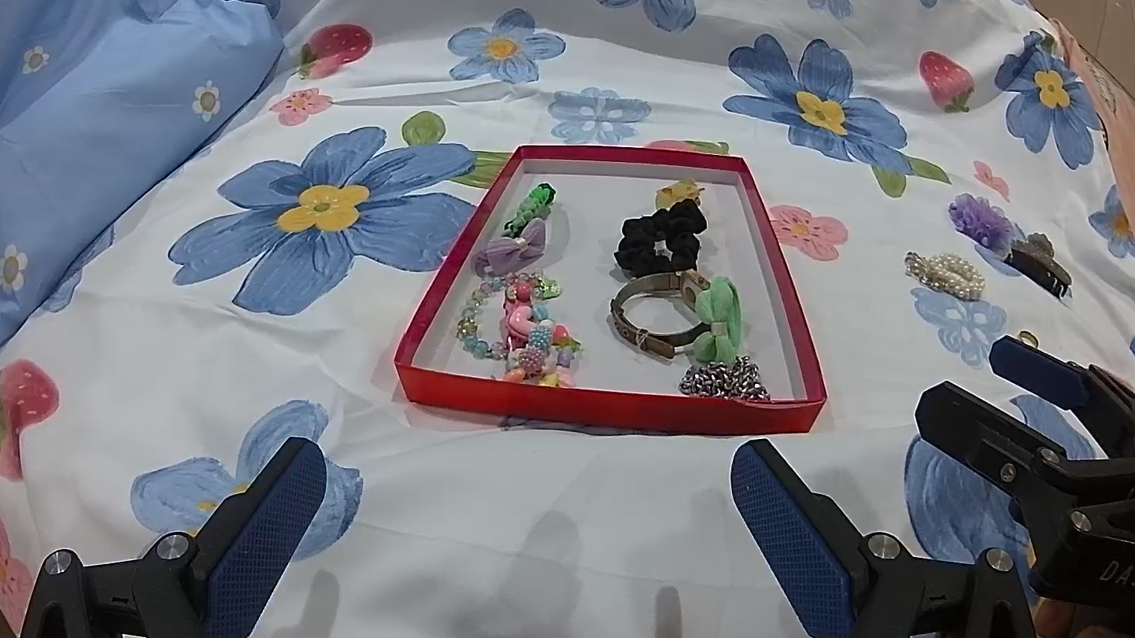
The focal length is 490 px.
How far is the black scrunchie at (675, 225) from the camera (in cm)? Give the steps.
Actual size ~ 5.7 cm
Opposite edges: (618, 246), (700, 232)
Size in pixels = sqrt((700 - 618)**2 + (246 - 232)**2) = 83 px
Distance from the camera = focal length * actual size / size in pixels = 490 * 5.7 / 83 = 33.7 cm
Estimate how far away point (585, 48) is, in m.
0.56
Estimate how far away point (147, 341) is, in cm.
26.1
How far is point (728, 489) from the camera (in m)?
0.16
